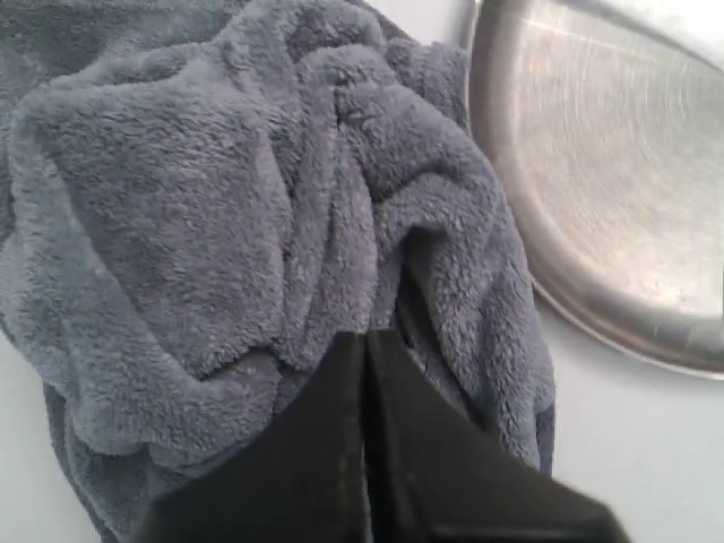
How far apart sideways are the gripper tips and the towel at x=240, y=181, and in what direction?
4.4 centimeters left
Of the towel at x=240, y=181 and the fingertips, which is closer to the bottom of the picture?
The fingertips
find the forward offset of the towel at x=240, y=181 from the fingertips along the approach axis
Approximately 9.1 centimeters
